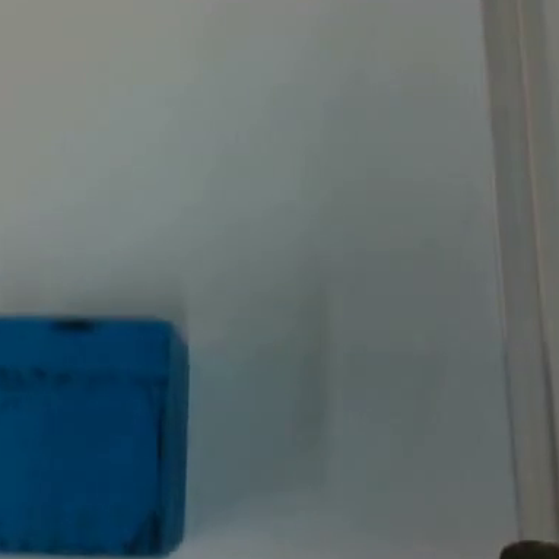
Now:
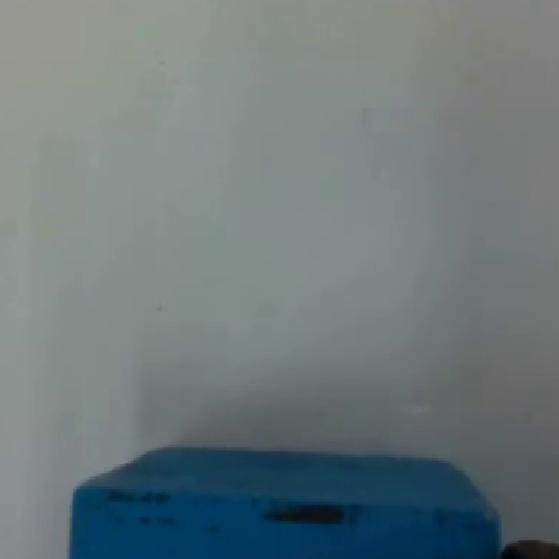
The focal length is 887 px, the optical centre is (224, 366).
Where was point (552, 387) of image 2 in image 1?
[169, 306]
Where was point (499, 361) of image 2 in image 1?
[140, 291]
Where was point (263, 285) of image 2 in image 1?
[0, 245]
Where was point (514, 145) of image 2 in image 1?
[151, 165]
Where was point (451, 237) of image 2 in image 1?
[114, 218]
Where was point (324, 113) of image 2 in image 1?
[41, 142]
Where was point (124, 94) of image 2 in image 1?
out of view
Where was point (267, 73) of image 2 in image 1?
[8, 118]
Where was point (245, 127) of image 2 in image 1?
out of view
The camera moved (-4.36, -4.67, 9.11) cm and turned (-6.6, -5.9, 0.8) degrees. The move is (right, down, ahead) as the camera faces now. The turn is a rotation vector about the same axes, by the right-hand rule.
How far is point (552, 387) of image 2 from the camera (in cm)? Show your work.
Match in image 1: (169, 306)
Lens distortion: small
With the camera's turn undone = (169, 306) rotated by (6.6, 5.9, -0.8) degrees = (259, 202)
Parallax in x = 259 − 552 = -293 px
Pixels from centre = 259 − 224 = 35 px
Depth = (focal length × move right − pixels from centre × move ahead) / parallax = (887 × (-4.36) − 35 × 9.11) / (-293) = (-3867.32 − 318.85) / (-293) = -4186.17 / (-293) = 14.3 cm
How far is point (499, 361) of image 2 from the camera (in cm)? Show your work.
Match in image 1: (140, 291)
Lens distortion: small
With the camera's turn undone = (140, 291) rotated by (6.6, 5.9, -0.8) degrees = (229, 188)
Parallax in x = 229 − 499 = -270 px
Pixels from centre = 229 − 224 = 5 px
Depth = (focal length × move right − pixels from centre × move ahead) / parallax = (887 × (-4.36) − 5 × 9.11) / (-270) = (-3867.32 − 45.55) / (-270) = -3912.87 / (-270) = 14.5 cm
